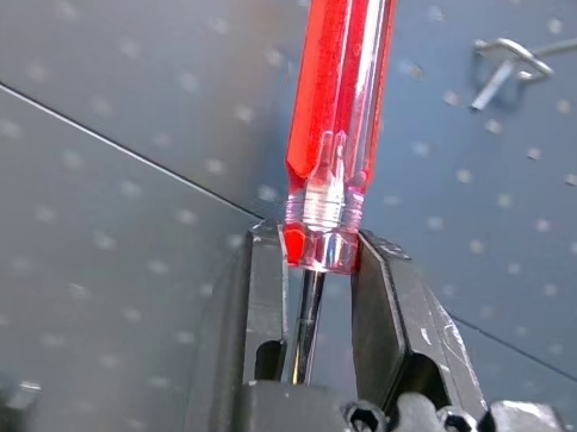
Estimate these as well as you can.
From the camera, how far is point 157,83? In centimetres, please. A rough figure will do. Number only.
18
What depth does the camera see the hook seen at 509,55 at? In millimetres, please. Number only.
195
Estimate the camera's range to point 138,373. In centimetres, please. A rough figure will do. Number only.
21
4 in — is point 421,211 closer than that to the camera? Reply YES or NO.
NO.
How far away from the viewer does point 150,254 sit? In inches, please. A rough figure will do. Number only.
8
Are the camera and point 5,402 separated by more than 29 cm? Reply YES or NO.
NO.
